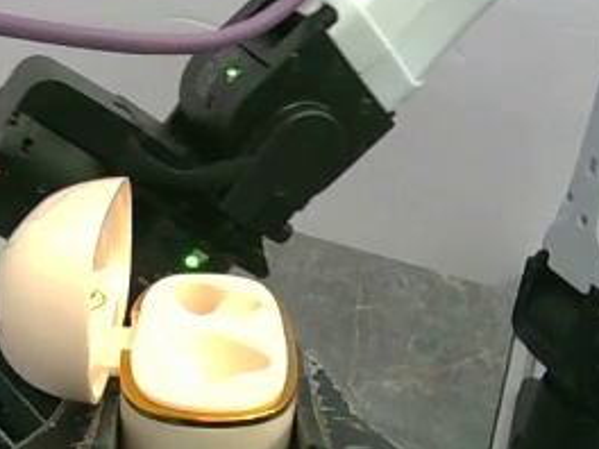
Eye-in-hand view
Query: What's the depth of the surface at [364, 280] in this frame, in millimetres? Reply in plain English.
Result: About 786 millimeters.
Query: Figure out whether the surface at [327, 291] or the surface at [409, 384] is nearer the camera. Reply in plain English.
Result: The surface at [409, 384] is nearer.
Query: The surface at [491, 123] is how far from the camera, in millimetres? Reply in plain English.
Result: Somewhere near 805 millimeters.
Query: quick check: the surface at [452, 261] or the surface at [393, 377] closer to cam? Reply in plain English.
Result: Pretty sure it's the surface at [393, 377].
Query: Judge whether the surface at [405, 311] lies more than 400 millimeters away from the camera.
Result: Yep
